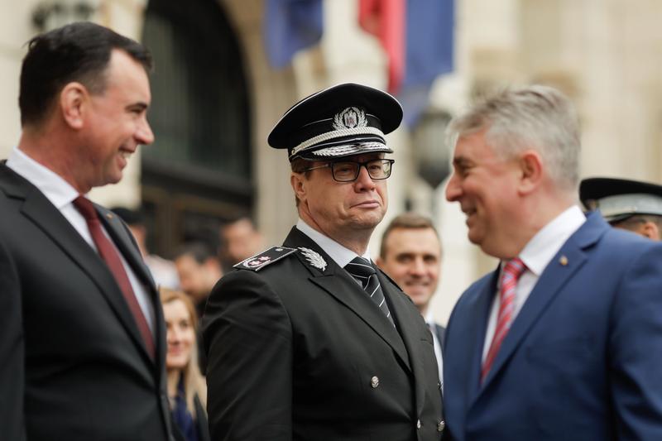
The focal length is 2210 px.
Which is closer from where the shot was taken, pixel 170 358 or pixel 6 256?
pixel 6 256

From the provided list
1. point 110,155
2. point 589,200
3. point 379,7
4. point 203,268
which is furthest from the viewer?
point 379,7

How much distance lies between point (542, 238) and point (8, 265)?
4.86ft

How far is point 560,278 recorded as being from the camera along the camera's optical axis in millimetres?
5988

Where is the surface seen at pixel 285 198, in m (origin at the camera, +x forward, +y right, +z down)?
(23.86, -0.49, -0.23)

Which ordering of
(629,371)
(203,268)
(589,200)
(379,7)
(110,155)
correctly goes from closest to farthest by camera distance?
(629,371)
(110,155)
(589,200)
(203,268)
(379,7)

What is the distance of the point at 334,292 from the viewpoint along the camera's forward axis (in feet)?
24.4

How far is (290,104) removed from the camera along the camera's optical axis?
23.7m

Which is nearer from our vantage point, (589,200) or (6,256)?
(6,256)

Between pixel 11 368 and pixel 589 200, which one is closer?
pixel 11 368

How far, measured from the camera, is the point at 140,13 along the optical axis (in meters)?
18.2

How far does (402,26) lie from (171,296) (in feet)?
38.0

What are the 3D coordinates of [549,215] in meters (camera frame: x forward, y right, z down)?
(6.21, 0.61, -0.01)

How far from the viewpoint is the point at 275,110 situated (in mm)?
23609

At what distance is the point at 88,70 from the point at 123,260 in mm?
620

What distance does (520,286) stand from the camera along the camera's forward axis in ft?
20.5

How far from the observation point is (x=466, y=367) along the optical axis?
6277 millimetres

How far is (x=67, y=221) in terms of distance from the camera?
6.42m

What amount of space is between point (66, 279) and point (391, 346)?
154 centimetres

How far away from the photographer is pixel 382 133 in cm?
816

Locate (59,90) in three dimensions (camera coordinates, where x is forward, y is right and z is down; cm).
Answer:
(665, -82, -39)

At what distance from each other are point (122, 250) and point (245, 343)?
0.49 m

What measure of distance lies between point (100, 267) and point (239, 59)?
17657mm
